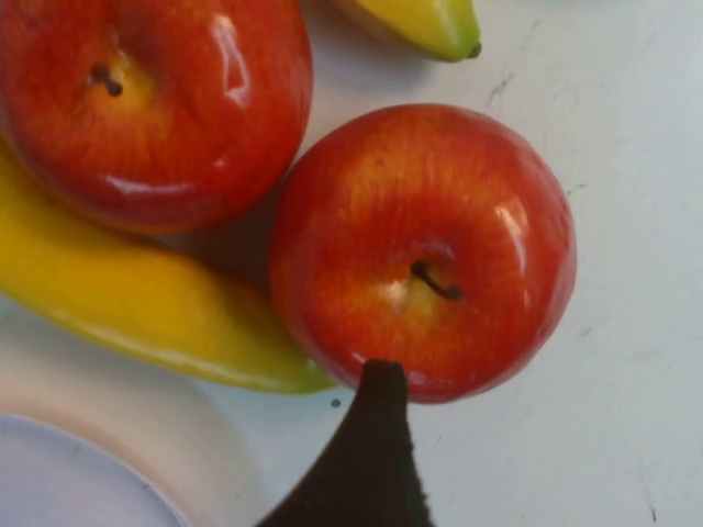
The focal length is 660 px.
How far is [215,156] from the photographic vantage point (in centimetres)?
15.3

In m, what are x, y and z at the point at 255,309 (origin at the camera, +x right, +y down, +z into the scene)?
(-0.028, 0.009, 0.200)

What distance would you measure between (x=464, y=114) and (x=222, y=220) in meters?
0.067

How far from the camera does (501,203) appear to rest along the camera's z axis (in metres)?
0.151

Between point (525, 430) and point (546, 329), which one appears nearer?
point (546, 329)

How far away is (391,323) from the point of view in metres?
0.158

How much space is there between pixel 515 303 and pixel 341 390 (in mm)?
100

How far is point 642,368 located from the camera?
0.792ft

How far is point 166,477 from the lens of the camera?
0.242 meters

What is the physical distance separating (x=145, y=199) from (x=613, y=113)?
0.153 metres

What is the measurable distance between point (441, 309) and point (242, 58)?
0.237 ft

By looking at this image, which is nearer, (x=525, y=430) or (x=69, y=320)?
(x=69, y=320)

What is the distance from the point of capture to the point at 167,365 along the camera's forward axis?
19.7cm

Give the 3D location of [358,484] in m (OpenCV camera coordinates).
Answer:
(0.001, 0.022, 0.072)

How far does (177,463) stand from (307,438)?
0.047 meters

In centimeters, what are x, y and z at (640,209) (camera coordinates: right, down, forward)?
(9.9, -2.4, 22.8)

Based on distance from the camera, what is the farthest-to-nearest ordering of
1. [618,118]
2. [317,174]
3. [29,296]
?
[618,118] → [29,296] → [317,174]

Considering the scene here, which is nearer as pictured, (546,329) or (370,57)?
(546,329)

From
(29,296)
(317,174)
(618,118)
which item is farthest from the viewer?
(618,118)

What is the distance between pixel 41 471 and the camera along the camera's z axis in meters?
0.237

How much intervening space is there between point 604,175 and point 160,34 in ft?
0.495

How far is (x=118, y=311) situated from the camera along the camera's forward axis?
0.190 m

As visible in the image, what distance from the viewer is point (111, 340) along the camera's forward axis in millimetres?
192
